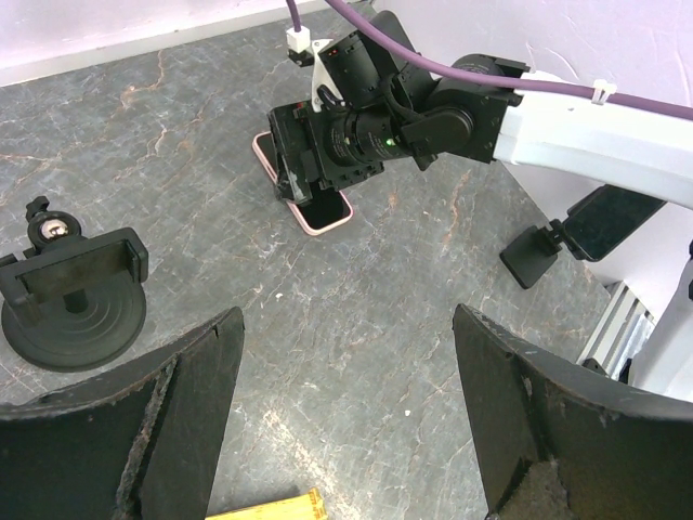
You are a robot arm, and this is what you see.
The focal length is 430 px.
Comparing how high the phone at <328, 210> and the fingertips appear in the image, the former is higher.
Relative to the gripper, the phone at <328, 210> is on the left.
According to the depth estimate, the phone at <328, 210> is 54.8 centimetres from the camera.
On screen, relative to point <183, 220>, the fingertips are lower.
